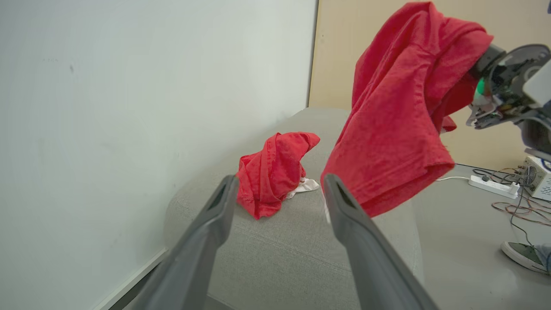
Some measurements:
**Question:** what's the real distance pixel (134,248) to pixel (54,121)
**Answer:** Approximately 0.373 m.

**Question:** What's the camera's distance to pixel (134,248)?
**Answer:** Approximately 0.566 m.

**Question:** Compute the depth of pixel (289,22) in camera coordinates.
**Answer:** Approximately 1.119 m.

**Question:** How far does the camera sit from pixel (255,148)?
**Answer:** Approximately 0.676 m.

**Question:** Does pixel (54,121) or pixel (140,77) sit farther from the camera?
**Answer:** Pixel (140,77).

